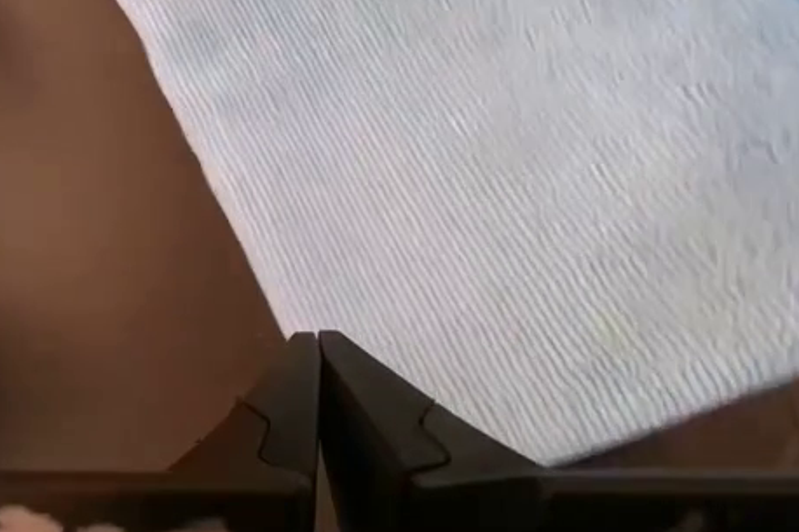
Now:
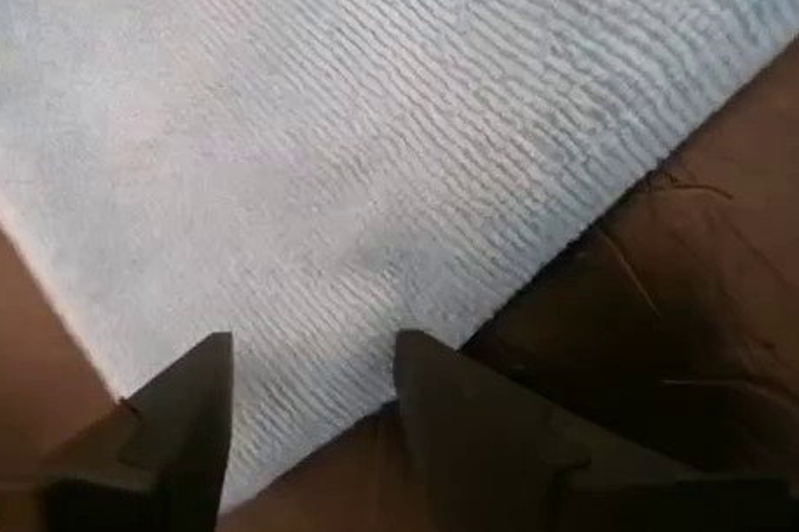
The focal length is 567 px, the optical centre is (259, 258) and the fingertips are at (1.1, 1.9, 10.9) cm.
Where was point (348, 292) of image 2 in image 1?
[554, 371]
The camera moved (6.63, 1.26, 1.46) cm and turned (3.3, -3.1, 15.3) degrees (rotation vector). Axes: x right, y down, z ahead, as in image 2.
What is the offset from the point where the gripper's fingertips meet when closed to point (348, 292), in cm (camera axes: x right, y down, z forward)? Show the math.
In image 1: (554, 371)
Lens distortion: small
Corrected for the turn = (554, 371) rotated by (-3.3, 3.1, -15.3) degrees = (622, 319)
Shift in x = 622 - 348 = 274 px
Pixels from centre = 622 - 259 = 363 px
Depth = (focal length × move right - pixels from centre × move ahead) / shift = (567 × 6.63 - 363 × 1.46) / 274 = (3759.21 - 529.98) / 274 = 3229.23 / 274 = 11.8 cm
Right of the camera = (x - centre x) × depth / focal length = (348 - 259) × 11.8 / 567 = 1.9 cm
Down from the camera = (y - centre y) × depth / focal length = (292 - 258) × 11.8 / 567 = 0.7 cm
Offset = (right, down, depth) - fingertips = (1.9, 0.7, 11.8) - (1.1, 1.9, 10.9) = (0.8, -1.2, 0.9) cm
Is that point where the fingertips would close? maybe
